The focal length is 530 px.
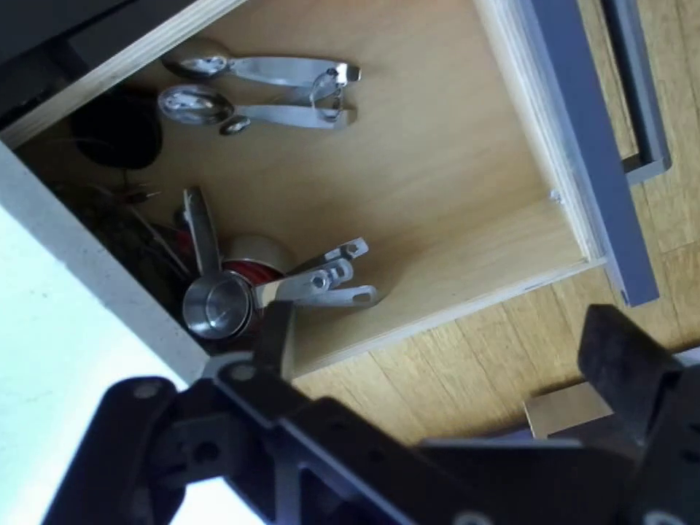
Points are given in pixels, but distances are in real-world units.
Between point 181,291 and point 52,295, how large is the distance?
0.113 metres

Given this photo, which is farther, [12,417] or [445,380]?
[445,380]

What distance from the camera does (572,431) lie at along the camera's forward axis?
5.181 ft

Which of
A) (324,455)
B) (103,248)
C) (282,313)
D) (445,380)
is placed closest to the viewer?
(324,455)

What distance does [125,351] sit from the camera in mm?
331

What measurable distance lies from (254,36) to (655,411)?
362mm

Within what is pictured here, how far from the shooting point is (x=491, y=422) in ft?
5.867

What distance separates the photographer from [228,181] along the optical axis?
45.8 centimetres

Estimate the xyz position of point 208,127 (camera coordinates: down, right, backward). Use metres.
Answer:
(-0.109, -0.115, -0.430)

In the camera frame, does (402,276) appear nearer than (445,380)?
Yes

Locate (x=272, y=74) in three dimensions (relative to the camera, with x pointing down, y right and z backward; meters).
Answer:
(-0.143, -0.059, -0.404)

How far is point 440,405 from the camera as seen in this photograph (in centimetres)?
175.0

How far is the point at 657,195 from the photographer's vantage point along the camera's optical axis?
1282mm

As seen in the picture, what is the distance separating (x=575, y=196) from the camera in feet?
1.156

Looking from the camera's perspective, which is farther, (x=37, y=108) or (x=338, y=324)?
(x=338, y=324)

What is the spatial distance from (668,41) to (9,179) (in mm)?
1215

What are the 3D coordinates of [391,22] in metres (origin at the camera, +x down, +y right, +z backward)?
(-0.172, 0.029, -0.386)

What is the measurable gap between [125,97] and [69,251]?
16.3cm

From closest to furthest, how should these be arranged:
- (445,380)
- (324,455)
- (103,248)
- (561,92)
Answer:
(324,455) < (561,92) < (103,248) < (445,380)

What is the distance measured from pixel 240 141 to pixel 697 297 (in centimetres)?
144.9

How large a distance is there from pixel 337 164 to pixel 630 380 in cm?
34.1

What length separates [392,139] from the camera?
0.434 meters

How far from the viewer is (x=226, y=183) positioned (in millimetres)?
459
